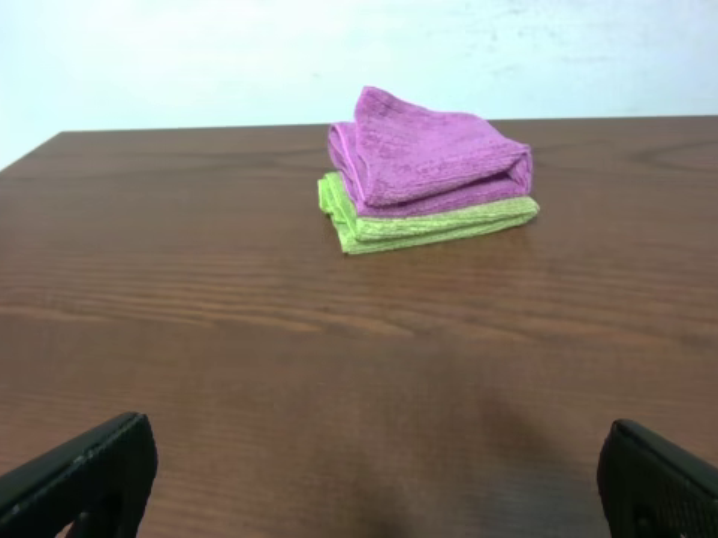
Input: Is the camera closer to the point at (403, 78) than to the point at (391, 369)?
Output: No.
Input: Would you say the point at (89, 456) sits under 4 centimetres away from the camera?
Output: No.
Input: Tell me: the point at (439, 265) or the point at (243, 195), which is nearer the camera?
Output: point at (439, 265)
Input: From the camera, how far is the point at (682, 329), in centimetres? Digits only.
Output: 29.4
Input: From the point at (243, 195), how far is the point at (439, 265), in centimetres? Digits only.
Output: 22.7
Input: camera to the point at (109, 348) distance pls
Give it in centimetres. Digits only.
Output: 33.7
